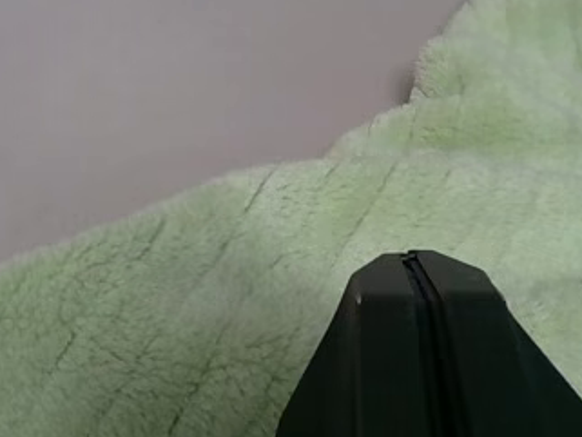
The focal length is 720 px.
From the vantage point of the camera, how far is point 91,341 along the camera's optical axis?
0.114 m

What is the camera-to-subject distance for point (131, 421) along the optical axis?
0.106m

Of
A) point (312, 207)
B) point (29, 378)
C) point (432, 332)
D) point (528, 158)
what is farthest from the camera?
point (528, 158)

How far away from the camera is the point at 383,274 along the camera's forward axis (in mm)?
83

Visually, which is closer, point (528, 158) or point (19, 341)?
point (19, 341)

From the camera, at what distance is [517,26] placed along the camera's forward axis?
0.937 feet

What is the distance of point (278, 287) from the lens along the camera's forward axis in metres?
0.133

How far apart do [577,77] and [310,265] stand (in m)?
0.173

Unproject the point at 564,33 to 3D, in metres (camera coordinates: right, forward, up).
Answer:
(0.111, 0.283, 0.075)

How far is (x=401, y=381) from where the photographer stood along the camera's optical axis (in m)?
0.065

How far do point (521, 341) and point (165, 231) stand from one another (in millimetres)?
82

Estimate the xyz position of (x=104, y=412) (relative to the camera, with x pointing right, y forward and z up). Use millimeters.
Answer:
(-27, 106, -28)

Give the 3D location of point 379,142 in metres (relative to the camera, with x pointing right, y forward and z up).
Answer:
(0.025, 0.203, 0.022)

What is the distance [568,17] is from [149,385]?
0.249 m

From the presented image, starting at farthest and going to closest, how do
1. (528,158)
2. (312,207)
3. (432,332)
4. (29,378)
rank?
(528,158), (312,207), (29,378), (432,332)

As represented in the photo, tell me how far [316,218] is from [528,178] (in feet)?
0.230

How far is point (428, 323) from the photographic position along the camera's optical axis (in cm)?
7.4

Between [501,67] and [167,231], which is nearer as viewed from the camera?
[167,231]

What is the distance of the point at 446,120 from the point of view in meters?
0.213

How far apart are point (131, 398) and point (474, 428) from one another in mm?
63

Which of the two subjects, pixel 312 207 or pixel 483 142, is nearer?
pixel 312 207

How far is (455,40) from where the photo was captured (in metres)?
0.263
